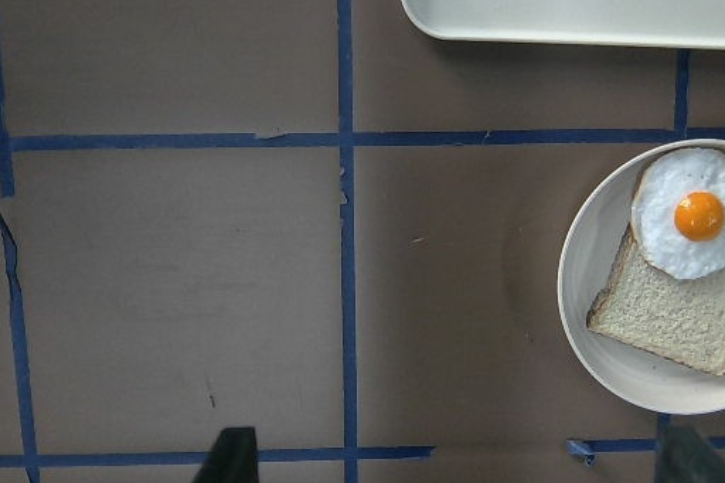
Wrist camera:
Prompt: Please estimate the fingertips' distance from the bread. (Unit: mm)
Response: 368

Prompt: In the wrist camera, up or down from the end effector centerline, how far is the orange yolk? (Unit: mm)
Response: up: 20

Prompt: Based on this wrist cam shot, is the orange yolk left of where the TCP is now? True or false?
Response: false

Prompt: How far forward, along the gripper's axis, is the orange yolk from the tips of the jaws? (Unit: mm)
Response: 288

